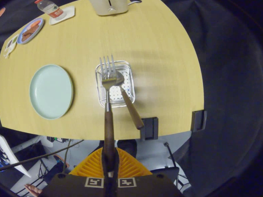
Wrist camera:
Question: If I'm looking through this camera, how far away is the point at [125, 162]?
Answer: 9.5 centimeters

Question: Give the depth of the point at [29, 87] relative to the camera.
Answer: 26.6 centimeters

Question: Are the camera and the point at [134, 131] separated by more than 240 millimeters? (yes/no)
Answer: yes

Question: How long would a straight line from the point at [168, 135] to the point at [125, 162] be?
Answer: 120.9 centimeters

